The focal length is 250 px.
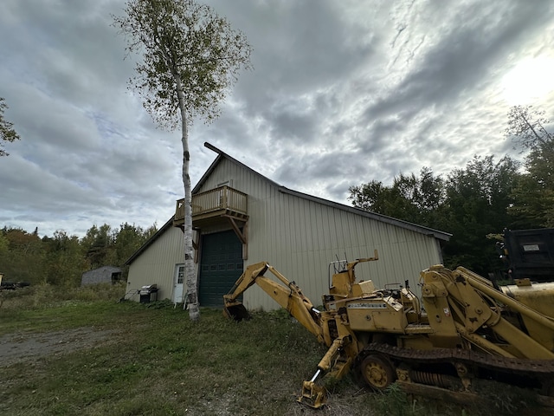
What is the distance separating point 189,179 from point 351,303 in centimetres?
864

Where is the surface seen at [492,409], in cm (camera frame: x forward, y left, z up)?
(285, -247, -230)

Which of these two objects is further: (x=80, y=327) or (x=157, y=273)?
(x=157, y=273)

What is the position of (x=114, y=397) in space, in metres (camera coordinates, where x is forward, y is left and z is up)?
(3.82, 2.49, -2.90)

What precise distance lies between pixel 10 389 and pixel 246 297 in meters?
7.60

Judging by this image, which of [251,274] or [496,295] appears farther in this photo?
[251,274]

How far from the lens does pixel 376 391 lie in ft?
11.7

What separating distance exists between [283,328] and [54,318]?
11.3m

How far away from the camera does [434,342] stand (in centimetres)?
344

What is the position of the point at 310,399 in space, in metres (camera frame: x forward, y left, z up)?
(3.29, -0.44, -2.53)

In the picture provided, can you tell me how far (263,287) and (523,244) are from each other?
4.88 m

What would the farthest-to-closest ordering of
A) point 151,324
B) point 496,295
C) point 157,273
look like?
point 157,273 > point 151,324 > point 496,295

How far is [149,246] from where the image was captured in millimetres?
15641

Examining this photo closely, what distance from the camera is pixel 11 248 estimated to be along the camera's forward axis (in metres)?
36.4

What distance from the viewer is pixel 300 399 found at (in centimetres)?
335

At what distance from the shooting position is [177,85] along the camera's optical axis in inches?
457

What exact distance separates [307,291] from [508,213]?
50.7ft

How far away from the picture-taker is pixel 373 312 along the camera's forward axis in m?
3.88

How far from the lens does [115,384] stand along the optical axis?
14.0 ft

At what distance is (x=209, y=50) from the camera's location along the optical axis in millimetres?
12375

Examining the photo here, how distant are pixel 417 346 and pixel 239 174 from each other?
1096 centimetres

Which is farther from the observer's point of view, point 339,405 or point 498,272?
point 498,272

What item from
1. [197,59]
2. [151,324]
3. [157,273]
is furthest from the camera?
[157,273]
